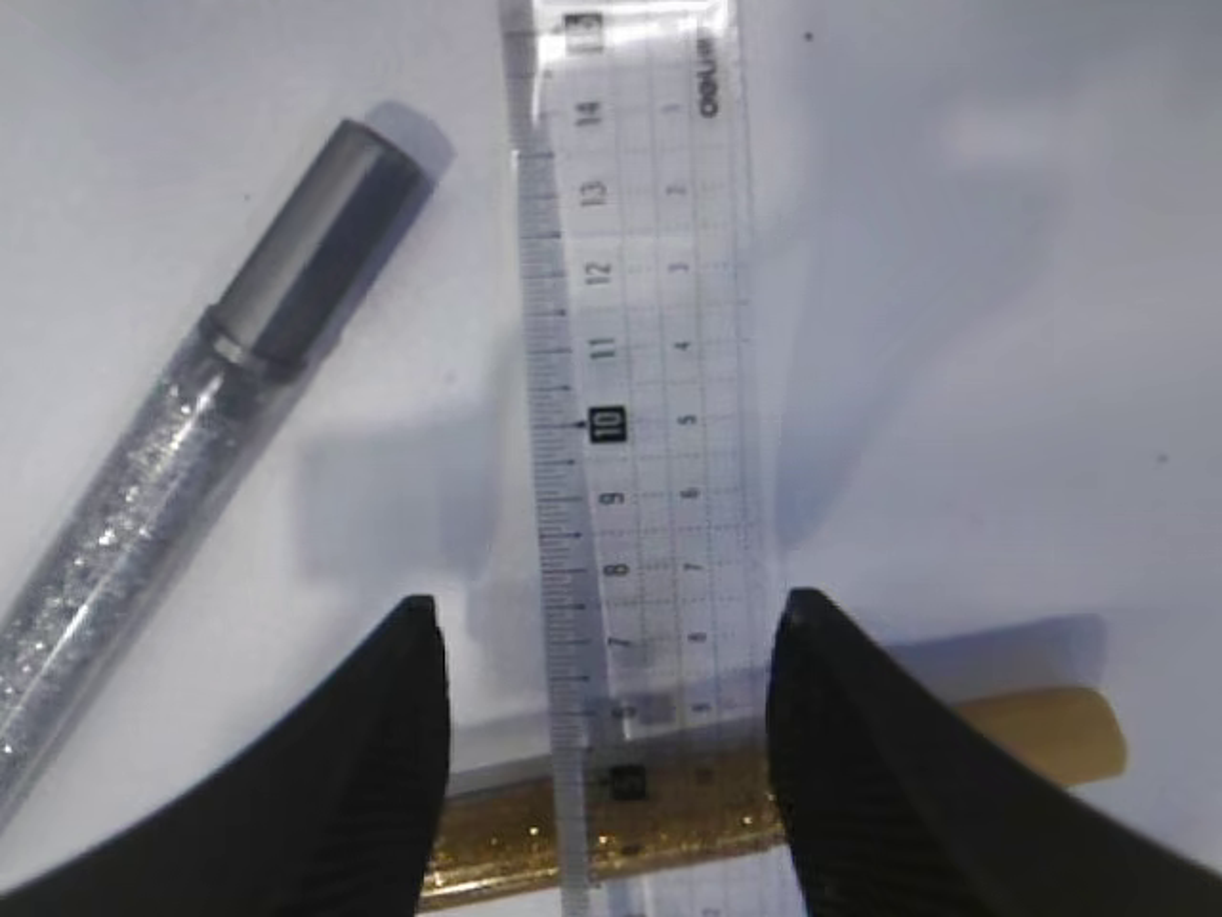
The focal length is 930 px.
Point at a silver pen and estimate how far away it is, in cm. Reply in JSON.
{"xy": [193, 461], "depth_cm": 11.9}
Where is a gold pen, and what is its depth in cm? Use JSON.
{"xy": [716, 810], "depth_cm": 13.3}
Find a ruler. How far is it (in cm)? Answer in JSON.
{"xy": [640, 383], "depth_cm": 13.0}
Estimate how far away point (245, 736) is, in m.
0.141
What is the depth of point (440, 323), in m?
0.128
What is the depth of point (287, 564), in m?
0.135
